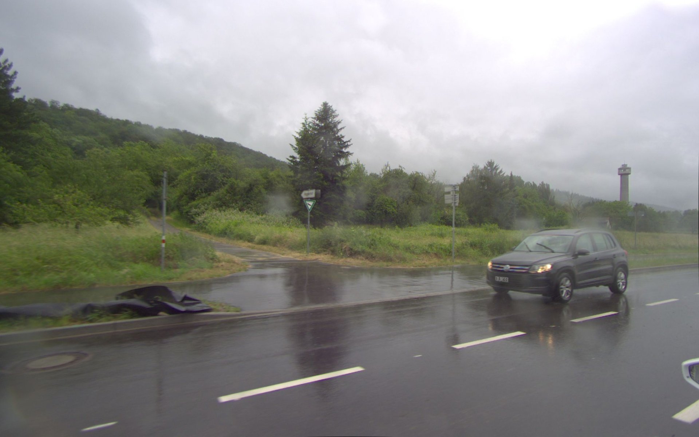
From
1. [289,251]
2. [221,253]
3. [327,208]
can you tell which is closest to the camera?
[221,253]

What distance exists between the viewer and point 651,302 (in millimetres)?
8018

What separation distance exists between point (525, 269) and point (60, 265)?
11317mm

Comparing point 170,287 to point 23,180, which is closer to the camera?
point 170,287

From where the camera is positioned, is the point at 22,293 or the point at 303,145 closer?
the point at 22,293

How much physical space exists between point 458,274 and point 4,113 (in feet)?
183

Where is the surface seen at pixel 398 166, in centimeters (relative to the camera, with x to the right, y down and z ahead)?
(895, -1012, 6958)

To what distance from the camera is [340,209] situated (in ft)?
155

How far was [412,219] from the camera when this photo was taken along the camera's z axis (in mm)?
64374

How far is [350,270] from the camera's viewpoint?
16052mm

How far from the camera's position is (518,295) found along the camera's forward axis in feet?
28.4

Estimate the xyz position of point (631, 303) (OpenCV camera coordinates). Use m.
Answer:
(7.64, 2.16, 9.80)

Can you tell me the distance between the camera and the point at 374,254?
16.0 metres

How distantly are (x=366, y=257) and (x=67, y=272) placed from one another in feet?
34.4

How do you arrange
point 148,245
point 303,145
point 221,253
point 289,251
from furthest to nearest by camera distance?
point 303,145 > point 289,251 > point 221,253 > point 148,245

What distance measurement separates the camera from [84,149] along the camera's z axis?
27.0 m

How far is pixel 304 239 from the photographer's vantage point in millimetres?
18555

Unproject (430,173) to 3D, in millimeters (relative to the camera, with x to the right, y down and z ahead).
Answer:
(16706, -9813, 76409)

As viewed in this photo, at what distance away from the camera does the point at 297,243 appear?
18934 mm

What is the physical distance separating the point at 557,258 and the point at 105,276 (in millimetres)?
10995

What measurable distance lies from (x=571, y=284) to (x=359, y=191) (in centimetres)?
5712

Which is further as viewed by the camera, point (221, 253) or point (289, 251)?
point (289, 251)

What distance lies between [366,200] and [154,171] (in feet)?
126
